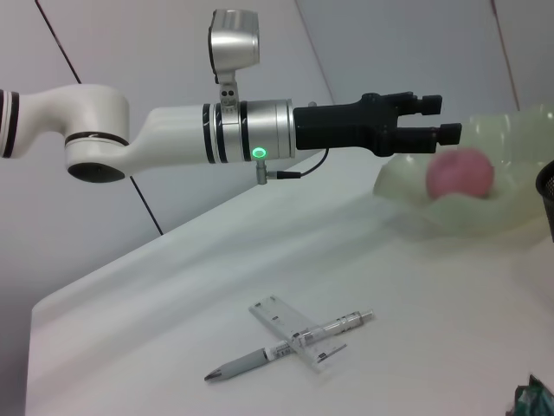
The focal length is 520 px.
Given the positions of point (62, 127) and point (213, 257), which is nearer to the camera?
point (62, 127)

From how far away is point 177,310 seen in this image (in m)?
0.58

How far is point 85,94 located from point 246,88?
43.2 cm

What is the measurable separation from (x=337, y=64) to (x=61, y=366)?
0.61 meters

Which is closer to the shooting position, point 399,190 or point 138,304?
point 399,190

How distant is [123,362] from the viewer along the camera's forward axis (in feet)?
1.72

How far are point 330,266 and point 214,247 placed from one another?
0.23 meters

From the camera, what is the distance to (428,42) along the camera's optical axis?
2.216ft

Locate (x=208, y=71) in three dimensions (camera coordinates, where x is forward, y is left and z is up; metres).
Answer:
(0.865, 0.123, 0.227)

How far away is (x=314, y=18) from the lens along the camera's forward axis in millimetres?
876

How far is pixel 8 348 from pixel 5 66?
1.384 feet

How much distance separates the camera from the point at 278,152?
1.579 feet

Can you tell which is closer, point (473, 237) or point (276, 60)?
point (473, 237)

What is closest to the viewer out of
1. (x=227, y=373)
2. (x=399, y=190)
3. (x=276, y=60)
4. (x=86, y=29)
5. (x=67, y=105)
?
(x=227, y=373)

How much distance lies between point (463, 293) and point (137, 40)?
63.0 centimetres

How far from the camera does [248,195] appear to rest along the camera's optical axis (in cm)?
87.4

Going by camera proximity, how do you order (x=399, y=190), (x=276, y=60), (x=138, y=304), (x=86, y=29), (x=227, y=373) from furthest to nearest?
(x=276, y=60) > (x=86, y=29) > (x=138, y=304) > (x=399, y=190) > (x=227, y=373)

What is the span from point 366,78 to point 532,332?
22.09 inches

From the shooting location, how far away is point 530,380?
0.946 feet

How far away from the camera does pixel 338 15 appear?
2.670 feet

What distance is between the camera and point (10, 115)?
47.6 cm

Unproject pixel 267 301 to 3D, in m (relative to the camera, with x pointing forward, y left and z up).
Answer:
(0.522, 0.015, -0.091)

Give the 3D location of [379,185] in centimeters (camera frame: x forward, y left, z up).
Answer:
(55.1, -10.2, 2.5)
